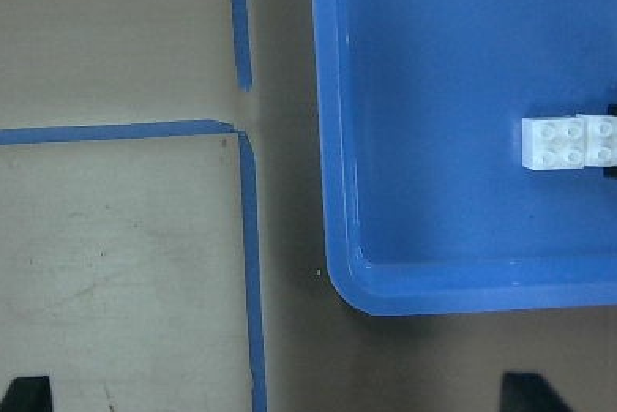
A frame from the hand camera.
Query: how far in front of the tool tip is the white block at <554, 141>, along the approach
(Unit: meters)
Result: 0.308 meters
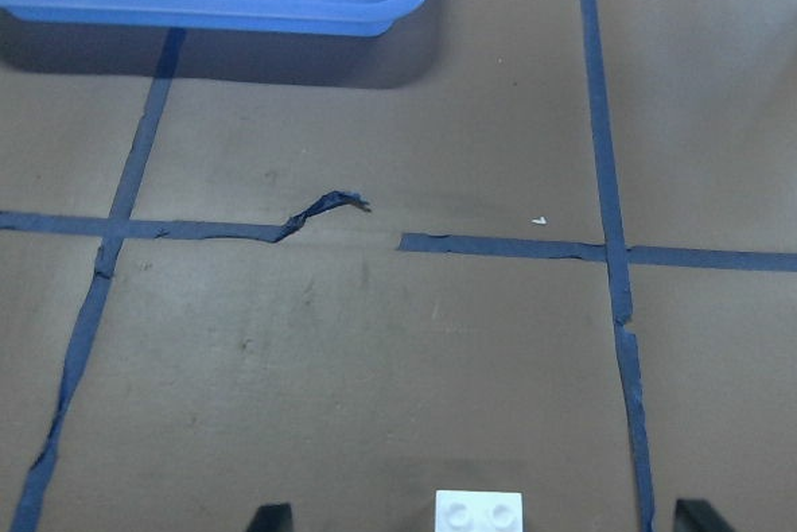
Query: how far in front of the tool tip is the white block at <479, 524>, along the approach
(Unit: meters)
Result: 0.061 meters
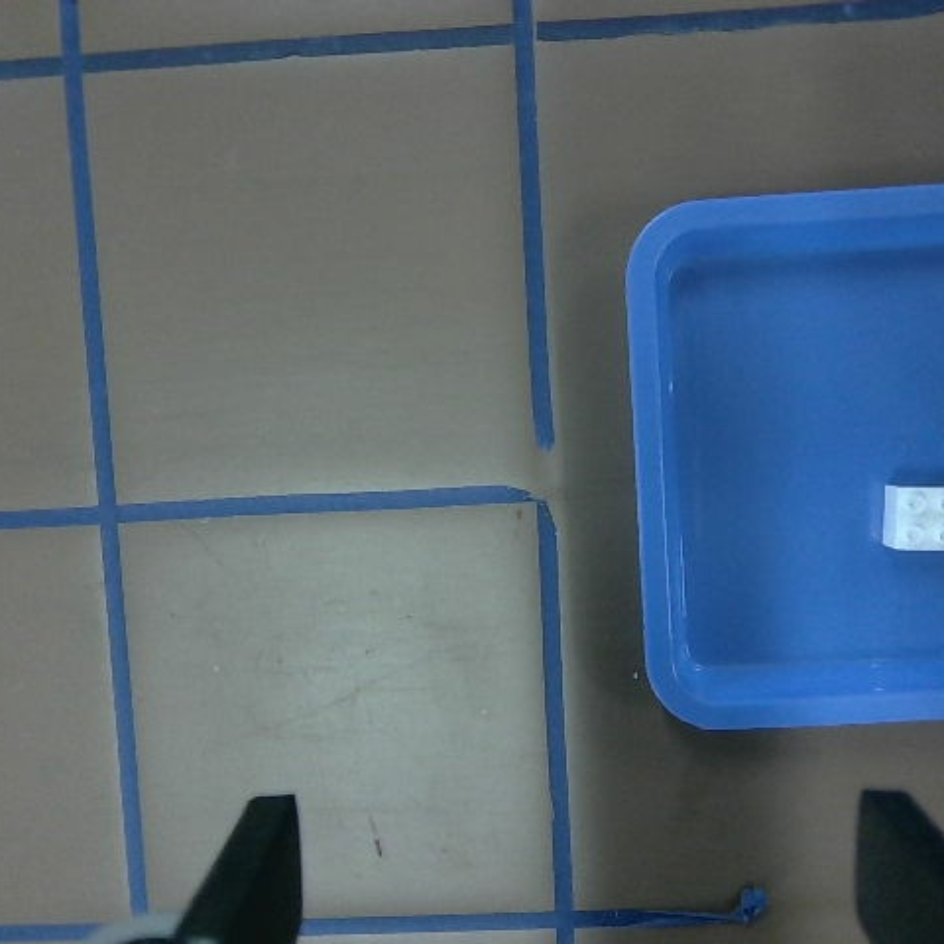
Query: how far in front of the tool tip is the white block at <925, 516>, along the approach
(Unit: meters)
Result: 0.311 meters
